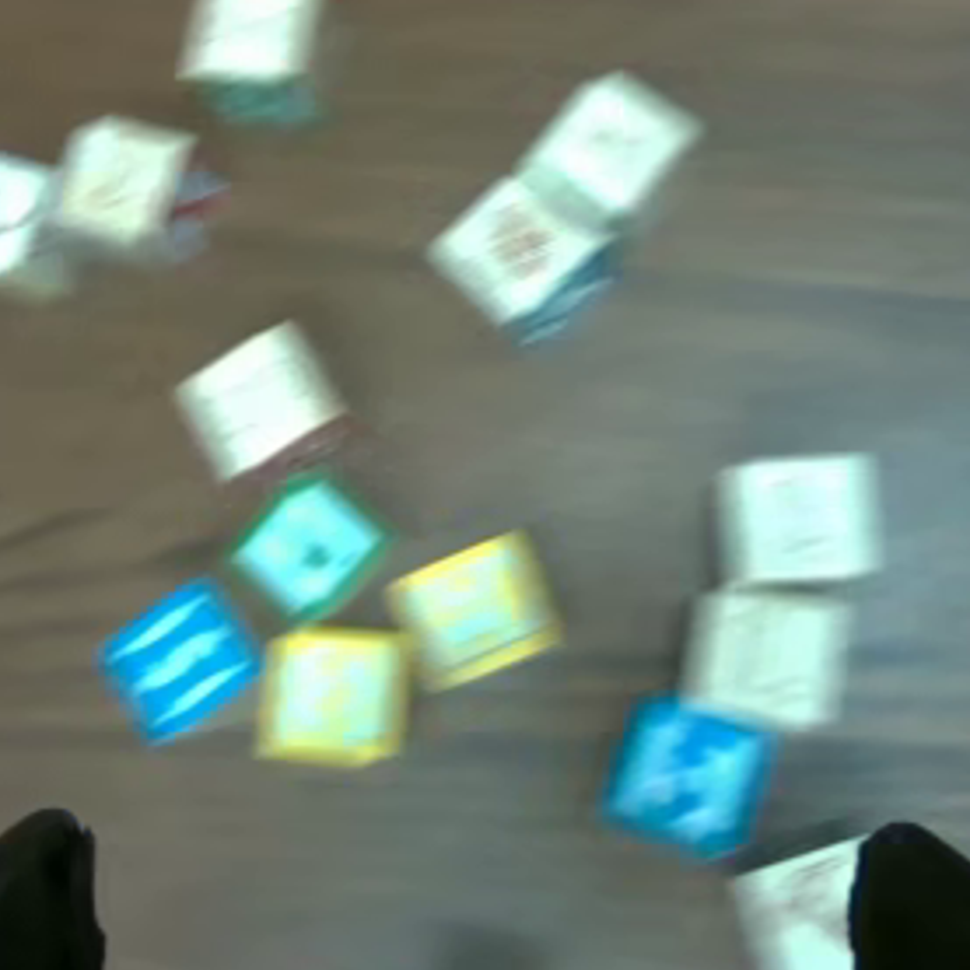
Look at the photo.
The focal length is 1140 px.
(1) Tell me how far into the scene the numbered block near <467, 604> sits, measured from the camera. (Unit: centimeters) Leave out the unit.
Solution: 28.2
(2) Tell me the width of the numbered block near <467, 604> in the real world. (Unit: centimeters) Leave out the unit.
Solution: 3.4
